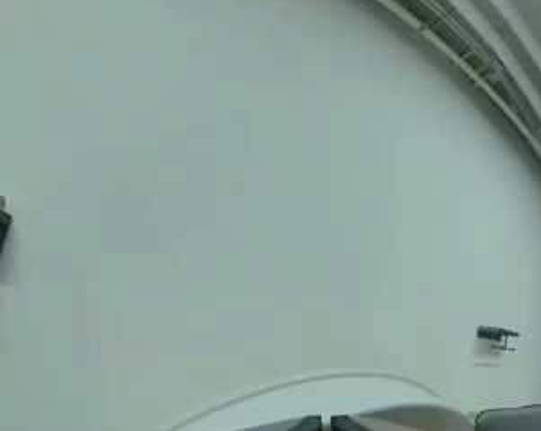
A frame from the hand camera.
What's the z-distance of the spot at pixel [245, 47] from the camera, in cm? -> 82.9
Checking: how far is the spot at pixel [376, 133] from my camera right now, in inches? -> 36.9
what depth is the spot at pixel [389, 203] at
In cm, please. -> 86.3
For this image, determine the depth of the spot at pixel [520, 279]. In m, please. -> 1.171
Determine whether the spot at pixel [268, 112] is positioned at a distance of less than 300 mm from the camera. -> no
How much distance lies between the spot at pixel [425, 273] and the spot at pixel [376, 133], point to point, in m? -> 0.533
